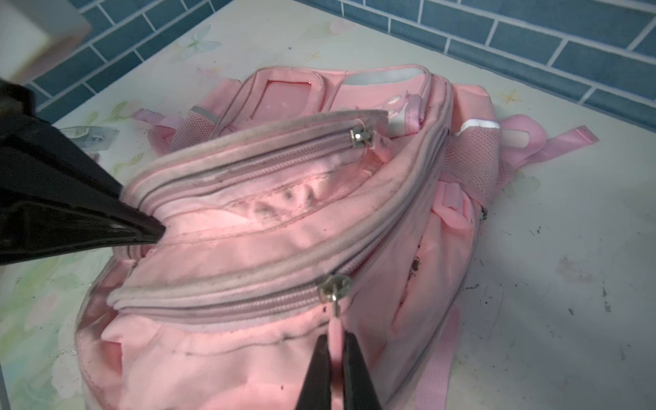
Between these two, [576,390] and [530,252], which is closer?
[576,390]

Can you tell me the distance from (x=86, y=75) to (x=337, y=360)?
0.758m

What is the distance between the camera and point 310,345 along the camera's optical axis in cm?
10.8

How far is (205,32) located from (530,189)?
68.9 cm

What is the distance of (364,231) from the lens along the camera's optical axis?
118mm

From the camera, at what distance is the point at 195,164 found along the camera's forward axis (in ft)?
0.377

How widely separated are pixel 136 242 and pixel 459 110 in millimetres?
326

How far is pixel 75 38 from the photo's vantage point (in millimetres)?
92

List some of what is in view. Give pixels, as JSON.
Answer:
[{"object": "metal zip slider", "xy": [333, 286]}]

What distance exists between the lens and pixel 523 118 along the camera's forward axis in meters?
0.299

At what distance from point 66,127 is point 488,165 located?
28.21 inches

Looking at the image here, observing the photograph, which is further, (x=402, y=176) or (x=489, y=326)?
(x=489, y=326)

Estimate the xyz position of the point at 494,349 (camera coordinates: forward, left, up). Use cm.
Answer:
(21.5, -15.0, -11.8)

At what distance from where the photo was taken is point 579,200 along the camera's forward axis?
0.263 metres

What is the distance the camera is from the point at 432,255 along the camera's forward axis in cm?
19.2

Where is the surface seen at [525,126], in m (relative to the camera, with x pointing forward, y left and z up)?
(0.292, -0.243, 0.105)

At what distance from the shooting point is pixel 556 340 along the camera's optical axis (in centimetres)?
21.2

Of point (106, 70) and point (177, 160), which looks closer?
point (177, 160)
